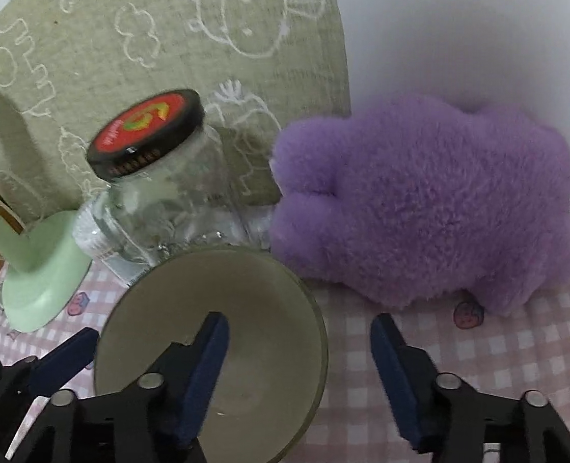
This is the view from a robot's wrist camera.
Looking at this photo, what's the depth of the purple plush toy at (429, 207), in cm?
About 15.5cm.
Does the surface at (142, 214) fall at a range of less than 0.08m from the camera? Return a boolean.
False
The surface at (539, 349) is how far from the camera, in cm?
That's 15.2cm.
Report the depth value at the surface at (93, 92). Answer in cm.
Its depth is about 22.6cm.
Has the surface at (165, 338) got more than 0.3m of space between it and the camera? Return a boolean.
False
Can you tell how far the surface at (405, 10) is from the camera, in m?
Around 0.151m.
